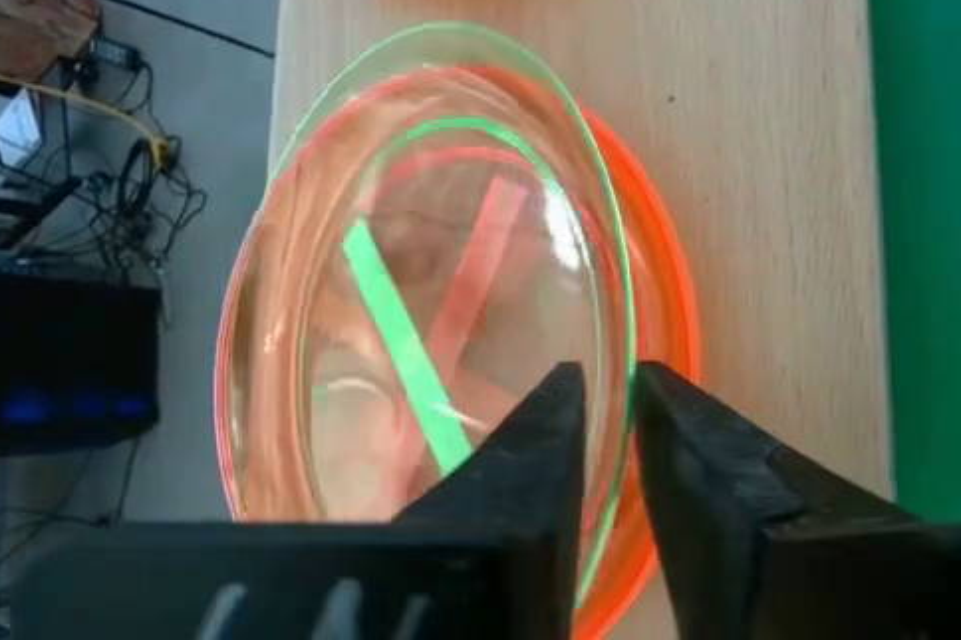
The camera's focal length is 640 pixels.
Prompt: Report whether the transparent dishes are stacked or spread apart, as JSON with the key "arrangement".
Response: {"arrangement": "stacked"}

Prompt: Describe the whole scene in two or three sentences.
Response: A black gripper reaches over a pale wooden surface towards a stack of see-through oval-looking plates or dishes with green, pink and orange edges. A bright green strip and a pinkish-red strip show in the middle of the stack. On the left is a grey floor with tangled cables and a black box with blue lights, and a green surface runs down the right edge.

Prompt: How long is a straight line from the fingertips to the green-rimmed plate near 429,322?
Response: That's about 7.4 cm.

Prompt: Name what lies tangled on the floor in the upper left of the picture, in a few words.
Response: a bundle of cables

